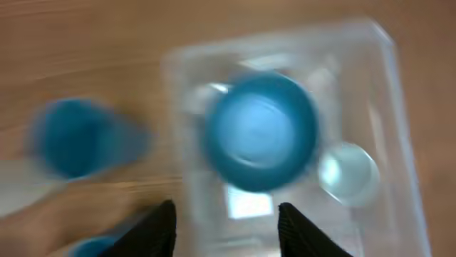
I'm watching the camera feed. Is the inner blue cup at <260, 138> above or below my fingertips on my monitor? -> above
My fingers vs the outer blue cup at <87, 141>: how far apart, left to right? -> 21.2 centimetres left
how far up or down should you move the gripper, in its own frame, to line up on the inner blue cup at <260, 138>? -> 10.7 centimetres down
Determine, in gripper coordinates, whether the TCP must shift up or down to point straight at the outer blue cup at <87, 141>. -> down
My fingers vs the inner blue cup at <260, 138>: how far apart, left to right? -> 5.1 centimetres right
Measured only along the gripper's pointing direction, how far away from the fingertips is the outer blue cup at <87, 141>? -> 23.2 centimetres
